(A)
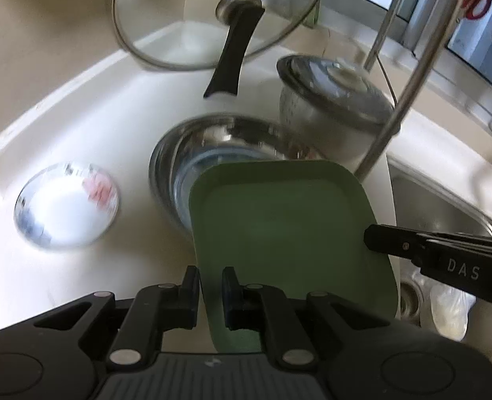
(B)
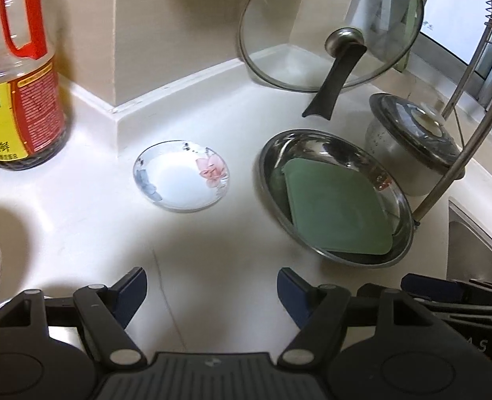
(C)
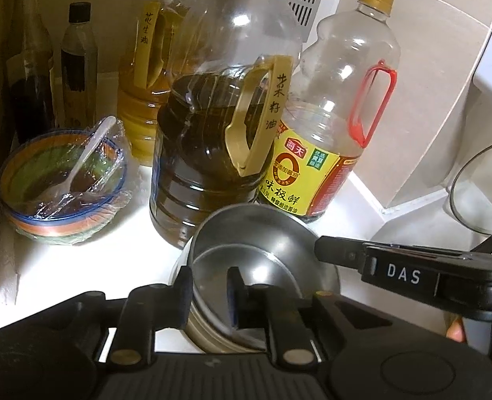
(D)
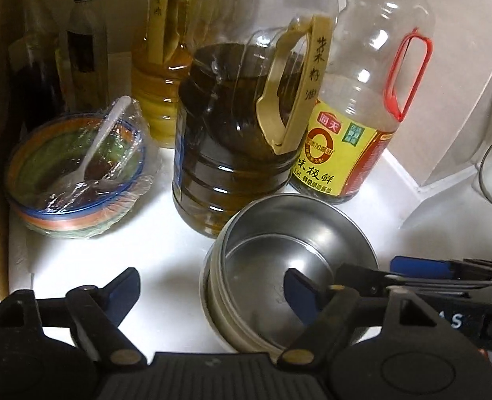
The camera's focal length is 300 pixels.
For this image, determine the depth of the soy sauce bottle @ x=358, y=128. 263 millimetres
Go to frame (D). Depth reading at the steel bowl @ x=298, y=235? 228 millimetres
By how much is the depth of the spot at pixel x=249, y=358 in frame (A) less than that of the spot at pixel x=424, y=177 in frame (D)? 258 millimetres
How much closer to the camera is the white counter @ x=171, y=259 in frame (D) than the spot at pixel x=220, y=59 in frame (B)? 155 millimetres
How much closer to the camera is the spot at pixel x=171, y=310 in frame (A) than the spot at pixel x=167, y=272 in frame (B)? 159 millimetres
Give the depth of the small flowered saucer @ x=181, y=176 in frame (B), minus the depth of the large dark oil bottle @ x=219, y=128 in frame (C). 106 millimetres
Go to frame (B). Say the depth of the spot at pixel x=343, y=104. 577 millimetres
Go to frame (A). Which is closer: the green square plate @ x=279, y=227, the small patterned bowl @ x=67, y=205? the green square plate
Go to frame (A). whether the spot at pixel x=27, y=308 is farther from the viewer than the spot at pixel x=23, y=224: no
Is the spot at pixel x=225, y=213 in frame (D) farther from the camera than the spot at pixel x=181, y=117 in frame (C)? yes
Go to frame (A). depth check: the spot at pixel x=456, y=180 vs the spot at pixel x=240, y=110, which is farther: the spot at pixel x=456, y=180
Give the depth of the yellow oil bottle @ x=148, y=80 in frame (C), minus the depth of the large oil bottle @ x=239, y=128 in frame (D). 98 millimetres
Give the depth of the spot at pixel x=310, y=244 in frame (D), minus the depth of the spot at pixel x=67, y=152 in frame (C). -58 millimetres
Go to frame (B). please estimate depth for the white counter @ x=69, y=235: 242 millimetres
